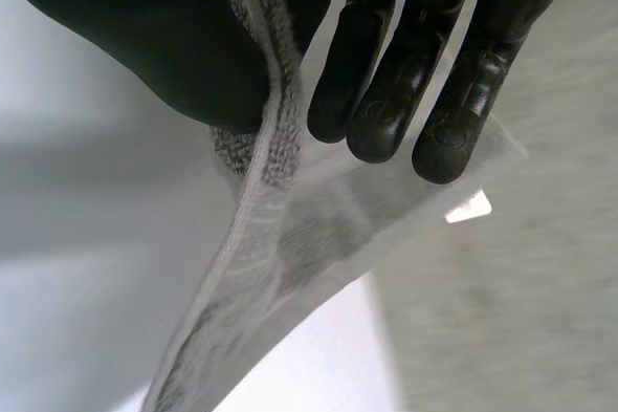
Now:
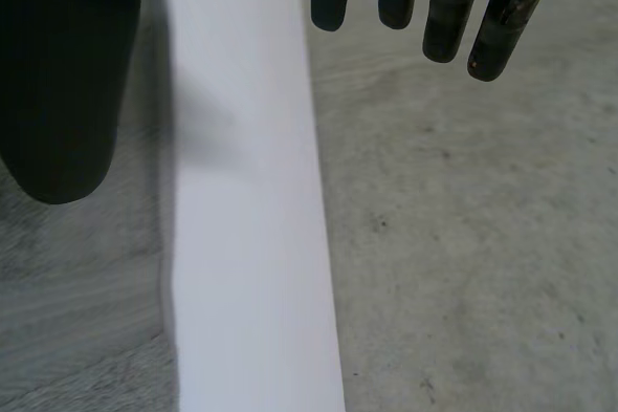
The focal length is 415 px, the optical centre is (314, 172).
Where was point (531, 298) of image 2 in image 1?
[515, 231]
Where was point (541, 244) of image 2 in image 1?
[518, 186]
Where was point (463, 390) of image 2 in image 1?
[470, 313]
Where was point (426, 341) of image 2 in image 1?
[435, 277]
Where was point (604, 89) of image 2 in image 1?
[556, 46]
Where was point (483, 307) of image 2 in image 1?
[477, 244]
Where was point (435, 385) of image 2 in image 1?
[447, 311]
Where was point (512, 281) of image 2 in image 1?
[498, 219]
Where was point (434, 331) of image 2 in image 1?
[440, 269]
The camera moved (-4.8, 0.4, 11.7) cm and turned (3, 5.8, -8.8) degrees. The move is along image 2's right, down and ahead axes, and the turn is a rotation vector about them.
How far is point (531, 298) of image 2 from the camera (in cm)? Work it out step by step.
Match in image 1: (515, 231)
Lens distortion: small
Corrected for the turn = (515, 231) rotated by (-3, -5.8, 8.8) degrees = (455, 276)
Disparity in x = 455 - 531 = -76 px
Pixels from centre = 455 - 314 = 141 px
Depth = (focal length * move right - pixels from centre * move ahead) / disparity = (415 * (-4.8) - 141 * 11.7) / (-76) = (-1992 - 1649.7) / (-76) = -3641.7 / (-76) = 47.9 cm
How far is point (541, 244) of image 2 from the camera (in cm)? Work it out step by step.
Match in image 1: (518, 186)
Lens distortion: small
Corrected for the turn = (518, 186) rotated by (-3, -5.8, 8.8) degrees = (463, 233)
Disparity in x = 463 - 541 = -78 px
Pixels from centre = 463 - 314 = 149 px
Depth = (focal length * move right - pixels from centre * move ahead) / disparity = (415 * (-4.8) - 149 * 11.7) / (-78) = (-1992 - 1743.3) / (-78) = -3735.3 / (-78) = 47.9 cm
